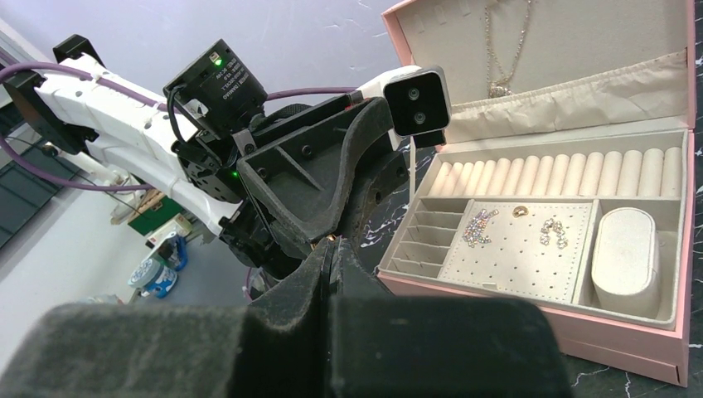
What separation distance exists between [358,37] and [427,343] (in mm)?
703

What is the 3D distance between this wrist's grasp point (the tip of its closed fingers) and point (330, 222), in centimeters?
1.0

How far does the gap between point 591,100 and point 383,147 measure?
20.6cm

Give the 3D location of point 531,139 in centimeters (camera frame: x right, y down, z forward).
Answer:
(18.2, -6.4, 36.3)

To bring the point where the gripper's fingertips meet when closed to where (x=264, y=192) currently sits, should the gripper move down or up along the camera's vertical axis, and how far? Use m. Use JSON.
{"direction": "up", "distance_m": 0.022}

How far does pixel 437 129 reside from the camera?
264mm

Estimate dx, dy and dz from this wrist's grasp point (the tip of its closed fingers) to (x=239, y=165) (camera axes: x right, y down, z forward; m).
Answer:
(-0.054, -0.038, 0.046)

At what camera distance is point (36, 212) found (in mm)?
2217

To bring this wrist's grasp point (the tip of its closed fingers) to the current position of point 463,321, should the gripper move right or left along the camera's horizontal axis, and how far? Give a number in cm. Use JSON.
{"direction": "right", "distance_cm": 1.8}

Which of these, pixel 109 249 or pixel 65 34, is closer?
pixel 65 34

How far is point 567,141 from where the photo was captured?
1.095ft

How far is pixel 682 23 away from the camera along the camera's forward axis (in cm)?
25.4

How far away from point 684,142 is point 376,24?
509 mm

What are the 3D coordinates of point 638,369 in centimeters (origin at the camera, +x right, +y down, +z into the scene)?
(20.1, 11.7, 25.0)

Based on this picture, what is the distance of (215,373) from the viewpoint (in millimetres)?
30

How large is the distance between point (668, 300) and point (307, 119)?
250 mm

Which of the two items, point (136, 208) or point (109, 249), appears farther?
point (109, 249)

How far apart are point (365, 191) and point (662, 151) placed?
0.262 metres

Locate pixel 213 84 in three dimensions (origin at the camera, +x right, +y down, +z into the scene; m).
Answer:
(-0.099, -0.084, 0.255)

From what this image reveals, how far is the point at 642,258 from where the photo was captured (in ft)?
0.753

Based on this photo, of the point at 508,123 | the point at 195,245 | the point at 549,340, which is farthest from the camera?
the point at 195,245

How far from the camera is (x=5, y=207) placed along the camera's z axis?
82.08 inches

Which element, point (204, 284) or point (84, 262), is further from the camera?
point (84, 262)

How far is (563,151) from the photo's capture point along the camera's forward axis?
340mm

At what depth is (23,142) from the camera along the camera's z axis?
0.761 metres

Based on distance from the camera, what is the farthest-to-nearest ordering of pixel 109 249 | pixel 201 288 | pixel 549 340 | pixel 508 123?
pixel 109 249 > pixel 201 288 > pixel 508 123 > pixel 549 340

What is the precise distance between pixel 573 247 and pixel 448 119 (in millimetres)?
136
